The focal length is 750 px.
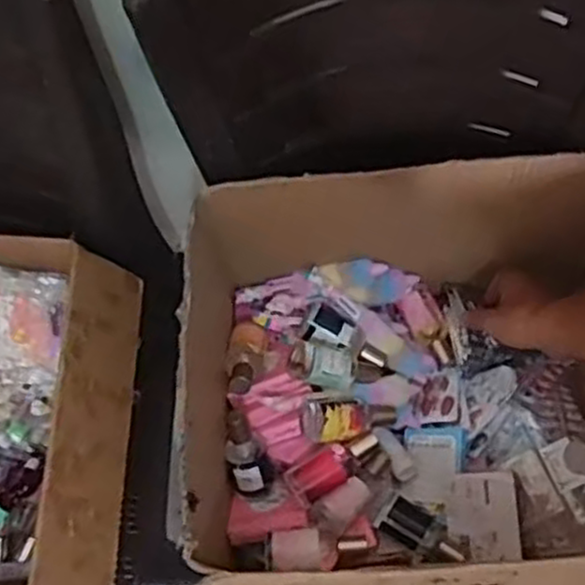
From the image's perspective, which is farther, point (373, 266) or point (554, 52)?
point (373, 266)

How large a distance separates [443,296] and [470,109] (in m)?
0.23

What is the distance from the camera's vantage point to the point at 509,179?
0.67 metres

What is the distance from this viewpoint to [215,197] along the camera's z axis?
657 millimetres

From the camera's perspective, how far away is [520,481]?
72.1 centimetres

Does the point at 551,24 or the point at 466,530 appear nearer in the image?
the point at 551,24

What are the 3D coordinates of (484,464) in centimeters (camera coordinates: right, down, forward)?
(19.9, 17.8, 75.6)

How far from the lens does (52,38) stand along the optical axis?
0.58 meters

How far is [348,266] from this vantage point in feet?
2.55

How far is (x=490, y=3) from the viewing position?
57.6 centimetres

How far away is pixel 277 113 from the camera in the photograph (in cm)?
66.9

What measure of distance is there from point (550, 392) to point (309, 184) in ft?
1.16

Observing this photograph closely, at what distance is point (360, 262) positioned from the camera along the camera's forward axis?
77.6 centimetres

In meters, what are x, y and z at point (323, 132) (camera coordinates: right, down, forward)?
(0.030, -0.142, 0.692)

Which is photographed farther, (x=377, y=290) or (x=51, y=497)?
(x=377, y=290)

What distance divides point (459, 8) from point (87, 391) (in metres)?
0.47

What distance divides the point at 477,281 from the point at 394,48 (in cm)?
30.3

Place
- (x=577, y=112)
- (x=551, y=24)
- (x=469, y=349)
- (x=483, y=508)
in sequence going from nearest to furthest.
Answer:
1. (x=551, y=24)
2. (x=577, y=112)
3. (x=483, y=508)
4. (x=469, y=349)

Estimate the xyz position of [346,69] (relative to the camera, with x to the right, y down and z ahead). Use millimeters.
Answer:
(46, -183, 641)

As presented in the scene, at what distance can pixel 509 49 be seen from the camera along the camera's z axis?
61.0cm

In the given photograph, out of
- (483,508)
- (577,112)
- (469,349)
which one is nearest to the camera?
(577,112)

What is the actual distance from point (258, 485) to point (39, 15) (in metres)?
0.43

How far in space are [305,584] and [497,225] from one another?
0.39 m
